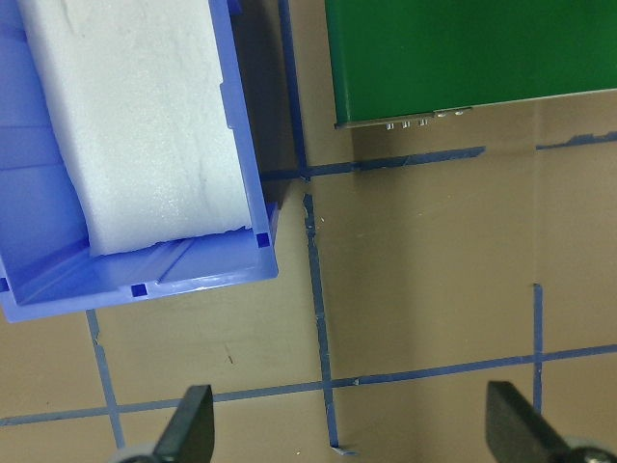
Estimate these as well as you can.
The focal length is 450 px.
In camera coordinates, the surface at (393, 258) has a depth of 0.473 meters.
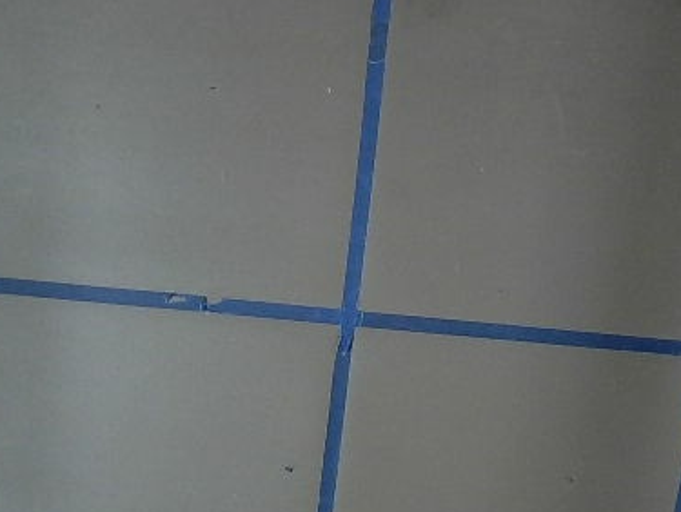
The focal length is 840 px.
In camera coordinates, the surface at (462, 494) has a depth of 0.541 meters.
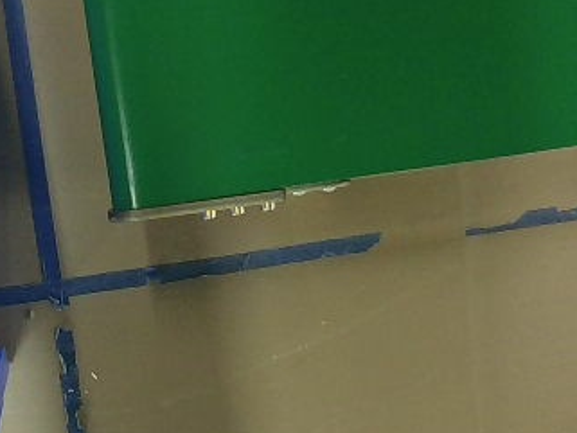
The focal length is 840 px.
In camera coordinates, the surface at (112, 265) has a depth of 0.441 meters.
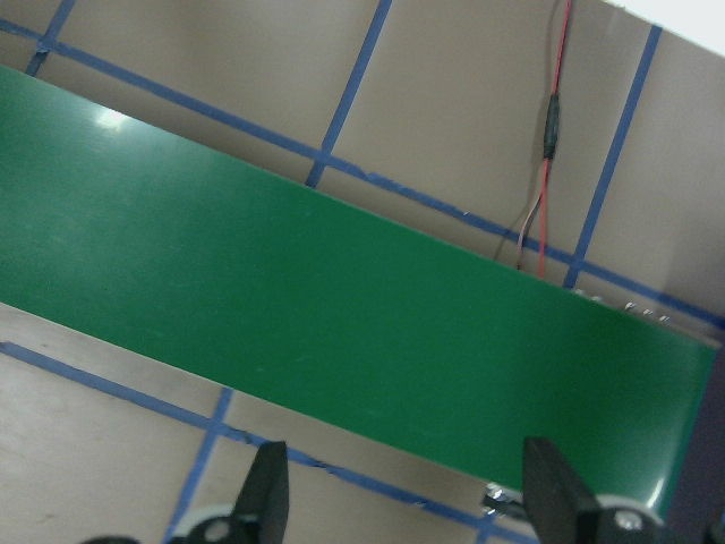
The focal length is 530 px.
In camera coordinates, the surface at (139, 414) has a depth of 0.418 meters.
